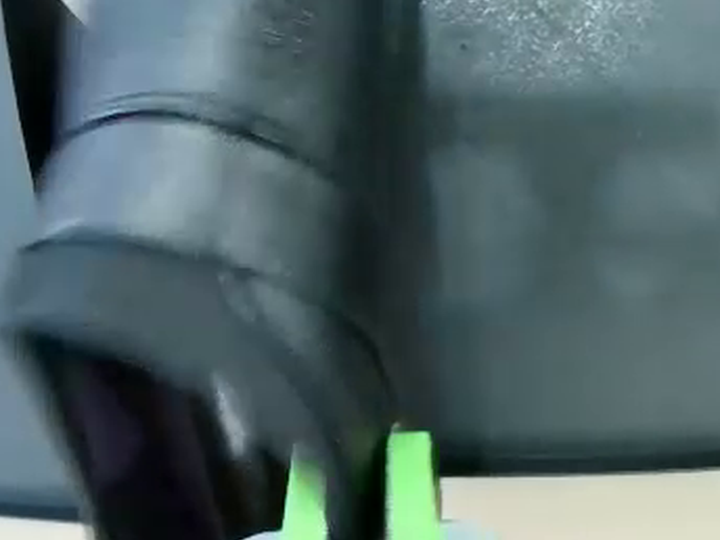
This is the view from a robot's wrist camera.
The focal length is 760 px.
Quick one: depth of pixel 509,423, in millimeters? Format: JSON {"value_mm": 218}
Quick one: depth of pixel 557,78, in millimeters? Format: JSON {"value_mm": 194}
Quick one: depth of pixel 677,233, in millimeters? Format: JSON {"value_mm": 196}
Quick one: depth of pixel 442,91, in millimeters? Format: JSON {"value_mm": 201}
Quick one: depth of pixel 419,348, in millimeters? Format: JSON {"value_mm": 220}
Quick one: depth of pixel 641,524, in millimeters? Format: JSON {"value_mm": 273}
